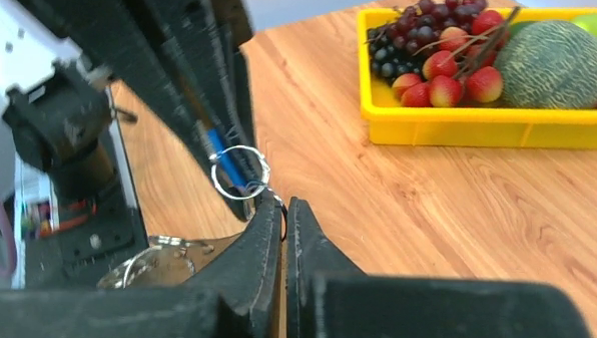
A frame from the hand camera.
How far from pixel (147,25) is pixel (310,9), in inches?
About 27.8 inches, straight-line.
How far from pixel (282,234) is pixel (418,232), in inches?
About 13.8 inches, straight-line.
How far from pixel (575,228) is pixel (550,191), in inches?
About 1.9 inches, straight-line.
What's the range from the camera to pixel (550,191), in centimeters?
Its depth is about 47.1 centimeters.
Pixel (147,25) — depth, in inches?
Close to 5.4 inches.
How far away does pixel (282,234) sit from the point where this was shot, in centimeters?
About 11.5 centimeters from the camera.
